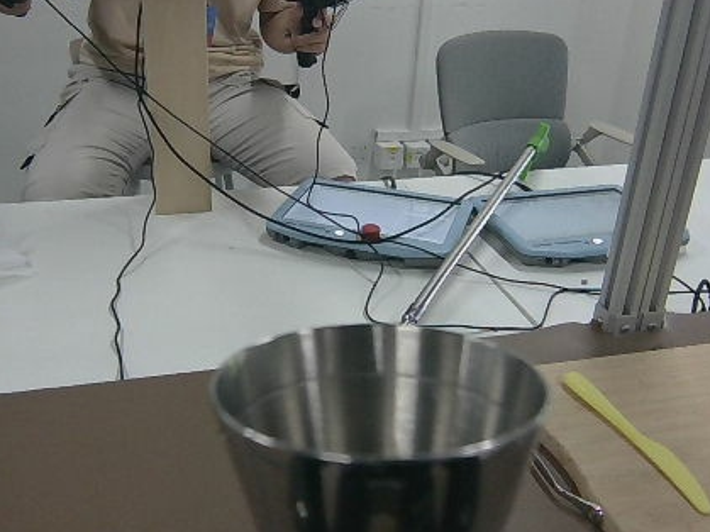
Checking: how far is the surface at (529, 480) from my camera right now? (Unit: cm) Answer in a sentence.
Along the camera's viewing axis, the surface at (529, 480) is 64.0cm out.
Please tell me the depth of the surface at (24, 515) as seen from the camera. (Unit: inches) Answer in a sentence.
From where the picture was taken, the surface at (24, 515) is about 22.4in away.
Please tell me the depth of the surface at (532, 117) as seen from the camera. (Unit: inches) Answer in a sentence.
The z-distance from the camera to the surface at (532, 117) is 90.9in.
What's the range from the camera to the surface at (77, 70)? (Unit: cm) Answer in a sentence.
From the lens, the surface at (77, 70) is about 162.0cm away.
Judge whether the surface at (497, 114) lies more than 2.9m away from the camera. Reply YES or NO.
NO
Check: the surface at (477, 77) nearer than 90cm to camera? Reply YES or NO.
NO
